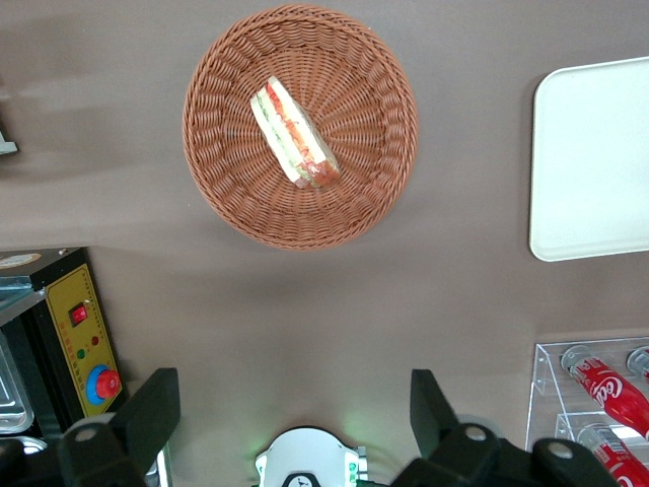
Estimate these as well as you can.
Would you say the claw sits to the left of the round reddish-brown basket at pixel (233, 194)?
Nope
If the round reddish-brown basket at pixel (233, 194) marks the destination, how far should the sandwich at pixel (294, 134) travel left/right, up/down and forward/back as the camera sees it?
Left 0.092 metres, down 0.053 metres, forward 0.100 metres
